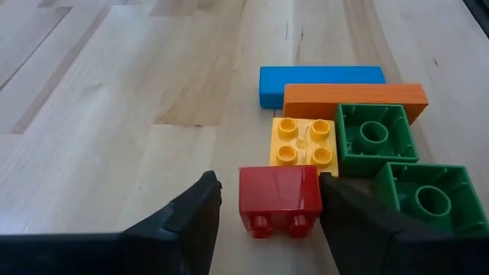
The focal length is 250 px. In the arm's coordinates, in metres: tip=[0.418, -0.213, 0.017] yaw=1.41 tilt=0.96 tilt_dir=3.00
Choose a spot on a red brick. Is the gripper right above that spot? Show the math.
Red brick: pixel (279, 199)
Going straight down, the gripper lands at: (269, 182)
Gap right in the image ≈ 0.002 m
Gap up in the image ≈ -0.013 m
Image right, in the arm's axes = (cos(yaw), sin(yaw)) = (cos(1.41), sin(1.41)) = (0.160, 0.987)
Image up, in the arm's axes = (-sin(yaw), cos(yaw)) = (-0.987, 0.160)
Move = gap right × image right + gap up × image up = 0.002 × (0.160, 0.987) + (-0.013) × (-0.987, 0.160) = (0.013, 0.000) m
New position = tip + move = (0.418, -0.213) + (0.013, 0.000) = (0.431, -0.213) m
Length of the move = √(0.013² + 0.000²) = 0.013 m
Lined up (within 0.02 m)? 0.013 < 0.02, so yes
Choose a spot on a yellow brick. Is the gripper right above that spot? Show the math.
Yellow brick: pixel (304, 143)
Going straight down, the gripper lands at: (269, 182)
Gap right in the image ≈ 0.018 m
Gap up in the image ≈ 0.020 m
Image right, in the arm's axes = (cos(yaw), sin(yaw)) = (cos(1.41), sin(1.41)) = (0.160, 0.987)
Image up, in the arm's axes = (-sin(yaw), cos(yaw)) = (-0.987, 0.160)
Move = gap right × image right + gap up × image up = 0.018 × (0.160, 0.987) + 0.020 × (-0.987, 0.160) = (-0.017, 0.021) m
New position = tip + move = (0.418, -0.213) + (-0.017, 0.021) = (0.401, -0.192) m
Length of the move = √((-0.017)² + 0.021²) = 0.027 m
Lined up (within 0.02 m)? 0.027 ≥ 0.02, so no
